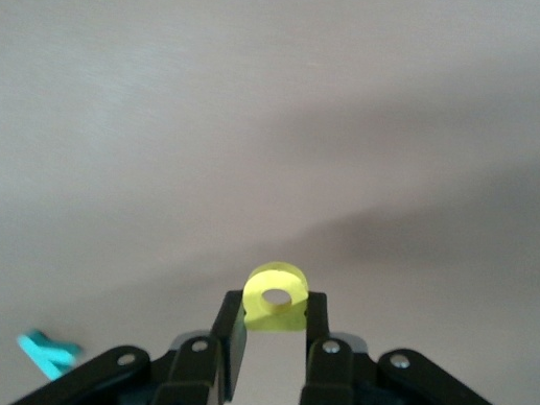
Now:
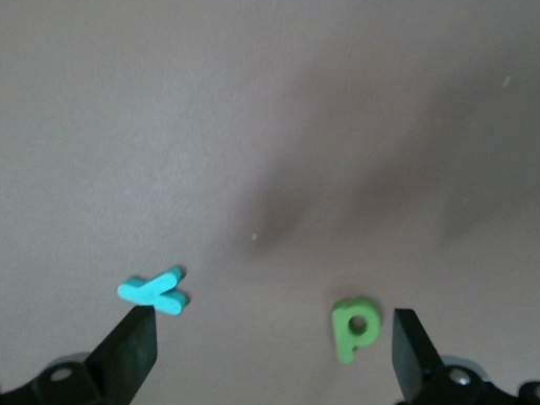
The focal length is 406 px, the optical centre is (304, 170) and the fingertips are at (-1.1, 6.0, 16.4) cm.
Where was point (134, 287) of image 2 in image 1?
[35, 345]
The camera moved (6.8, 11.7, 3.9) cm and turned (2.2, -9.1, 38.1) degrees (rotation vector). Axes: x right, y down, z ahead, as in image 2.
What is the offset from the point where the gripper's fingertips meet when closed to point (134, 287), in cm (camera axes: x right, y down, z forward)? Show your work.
In image 1: (35, 345)
Lens distortion: small
With the camera's turn undone = (35, 345) rotated by (-2.2, 9.1, -38.1) degrees = (268, 456)
Disparity in y = 456 - 287 = 169 px
Pixels from centre = 456 - 170 = 286 px
Depth = (focal length * move down - pixels from centre * move ahead) / disparity = (406 * 11.7 - 286 * 3.9) / 169 = (4750.2 - 1115.4) / 169 = 3634.8 / 169 = 21.5 cm
Right of the camera = (x - centre x) * depth / focal length = (134 - 304) * 21.5 / 406 = -9.0 cm
Down from the camera = (y - centre y) * depth / focal length = (287 - 170) * 21.5 / 406 = 6.2 cm
From the fingertips = (right, down, depth) - fingertips = (-9.0, 6.2, 21.5) - (-1.1, 6.0, 16.4) = (-7.9, 0.2, 5.1) cm
Would closing now pinch that exact spot? no
